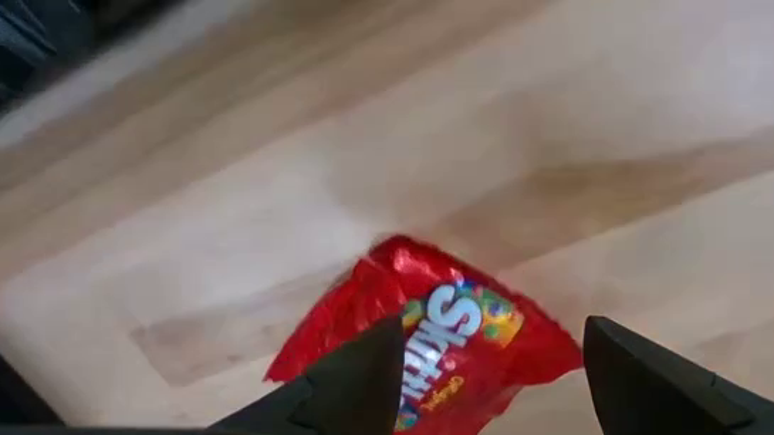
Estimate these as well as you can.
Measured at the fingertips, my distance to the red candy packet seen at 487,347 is 1.4 centimeters.
